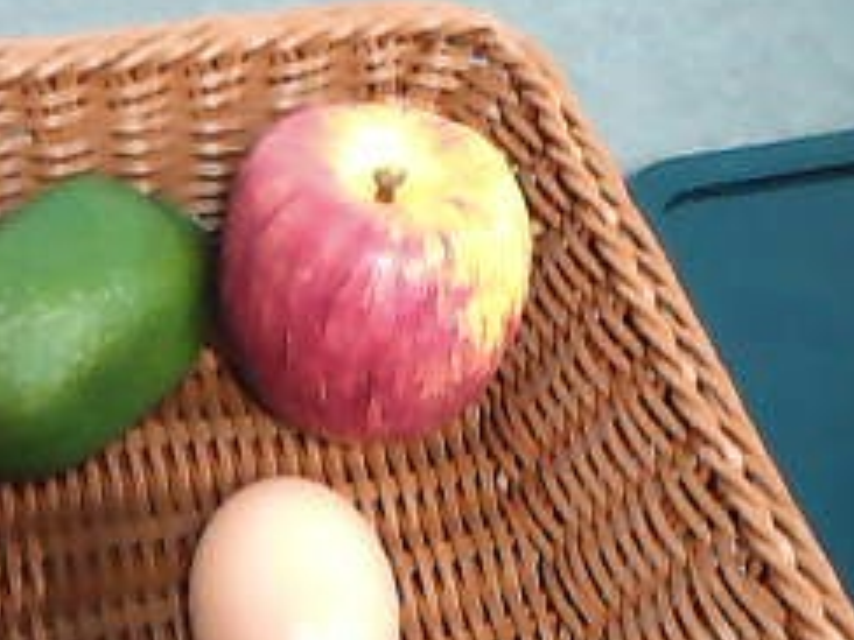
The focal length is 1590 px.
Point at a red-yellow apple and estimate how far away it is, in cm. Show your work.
Pixel: (376, 218)
Opposite edges: (376, 103), (376, 435)
Size in the image = 435 - 103 = 332 px
Physical size ~ 7.5 cm
Distance from the camera = focal length * physical size / size in the image = 1590 * 7.5 / 332 = 35.9 cm
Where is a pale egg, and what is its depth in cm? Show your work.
Pixel: (292, 592)
Opposite edges: (190, 612), (397, 612)
Size in the image = 397 - 190 = 207 px
Physical size ~ 4.3 cm
Distance from the camera = focal length * physical size / size in the image = 1590 * 4.3 / 207 = 33.0 cm
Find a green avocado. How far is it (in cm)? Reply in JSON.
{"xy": [64, 320], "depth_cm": 33.6}
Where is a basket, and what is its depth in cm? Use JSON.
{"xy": [610, 564], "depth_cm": 35.3}
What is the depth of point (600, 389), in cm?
36.1
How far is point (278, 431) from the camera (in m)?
0.386
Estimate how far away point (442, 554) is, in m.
0.373
